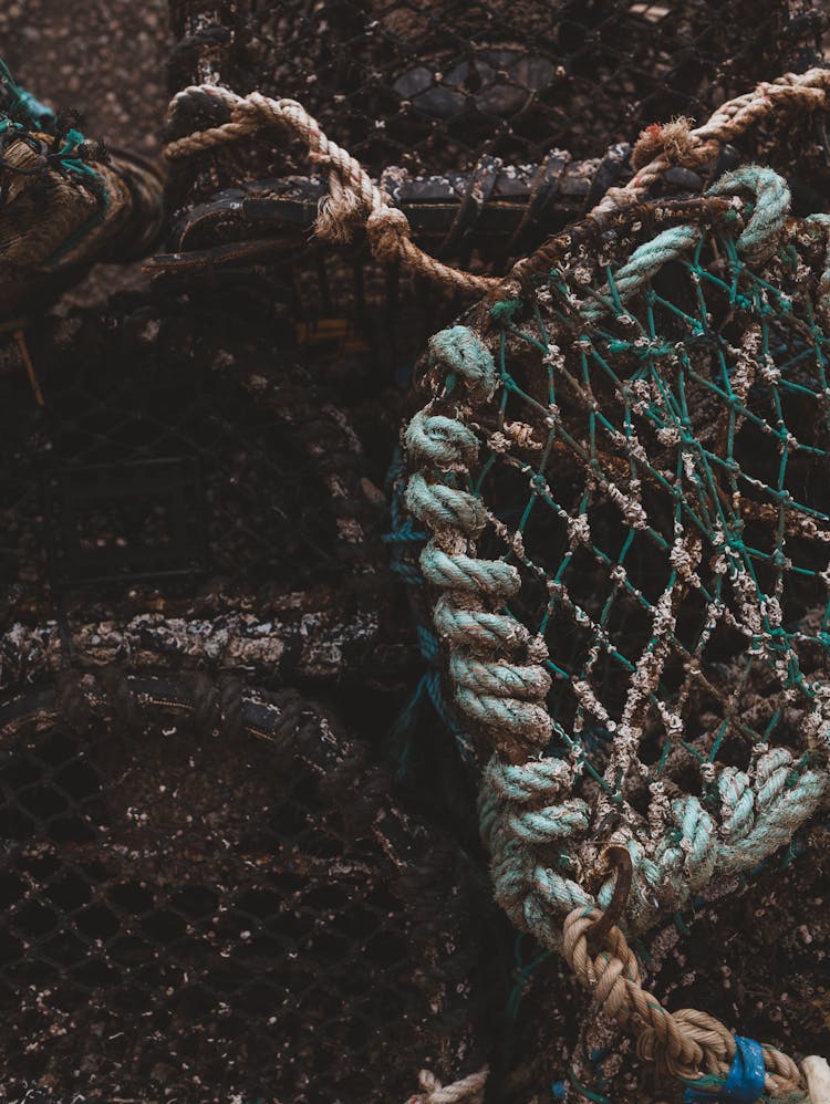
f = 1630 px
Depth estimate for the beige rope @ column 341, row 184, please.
Estimated at 77.9 cm.
